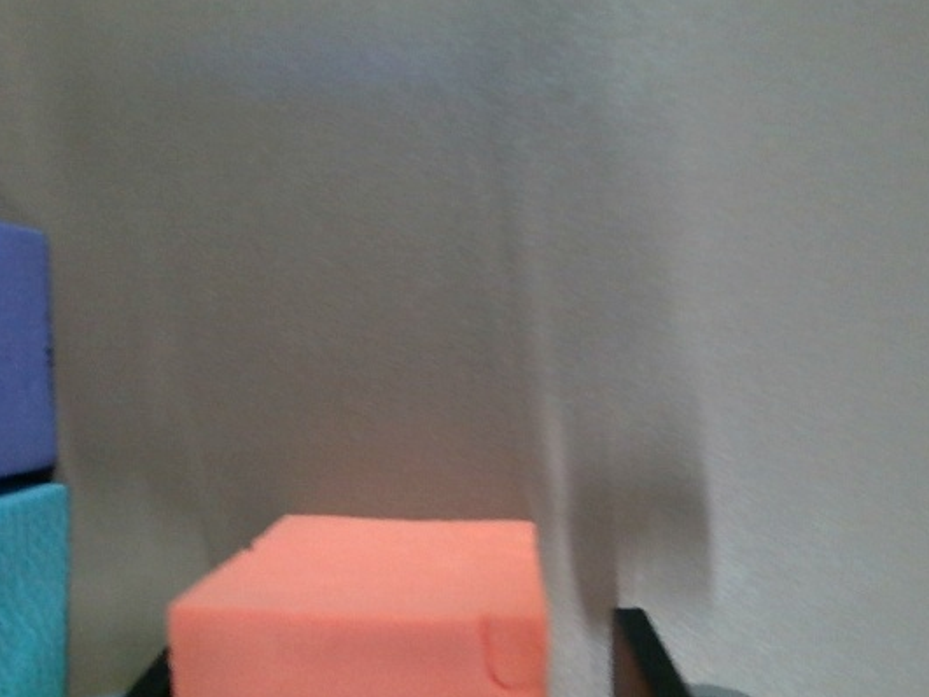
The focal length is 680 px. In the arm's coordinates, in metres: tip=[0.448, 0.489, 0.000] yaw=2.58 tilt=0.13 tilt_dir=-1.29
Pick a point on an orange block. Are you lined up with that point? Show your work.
Orange block: pixel (361, 657)
Spot straight below the gripper: (421, 624)
Offset right in the image ≈ 0.000 m
Offset up in the image ≈ 0.018 m, ignoring height (the point only appears below the landing spot because of the viewpoint)
Image right, in the arm's axes = (cos(yaw), sin(yaw)) = (cos(2.58), sin(2.58)) = (-0.846, 0.533)
Image up, in the arm's axes = (-sin(yaw), cos(yaw)) = (-0.533, -0.846)
Move = offset right × image right + offset up × image up = 0.000 × (-0.846, 0.533) + 0.018 × (-0.533, -0.846) = (-0.010, -0.015) m
Target = tip + move = (0.448, 0.489) + (-0.010, -0.015) = (0.438, 0.474) m
Distance to move = √((-0.010)² + (-0.015)²) = 0.018 m
Lined up (within 0.02 m)? 0.018 < 0.02, so yes
